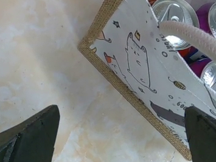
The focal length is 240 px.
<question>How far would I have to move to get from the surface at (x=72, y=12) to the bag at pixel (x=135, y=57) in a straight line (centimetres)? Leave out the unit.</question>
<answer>14.1</answer>
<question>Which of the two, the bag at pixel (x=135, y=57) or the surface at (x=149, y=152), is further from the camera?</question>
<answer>surface at (x=149, y=152)</answer>
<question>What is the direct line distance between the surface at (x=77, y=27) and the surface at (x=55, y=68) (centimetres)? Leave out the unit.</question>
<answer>6.3</answer>
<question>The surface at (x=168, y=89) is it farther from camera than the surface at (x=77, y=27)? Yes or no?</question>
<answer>no</answer>
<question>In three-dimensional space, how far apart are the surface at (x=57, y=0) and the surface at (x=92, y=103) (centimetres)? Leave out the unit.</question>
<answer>14.2</answer>
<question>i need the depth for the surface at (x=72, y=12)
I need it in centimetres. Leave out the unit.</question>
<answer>31.8</answer>
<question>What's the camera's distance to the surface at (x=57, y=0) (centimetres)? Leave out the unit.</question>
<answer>31.5</answer>
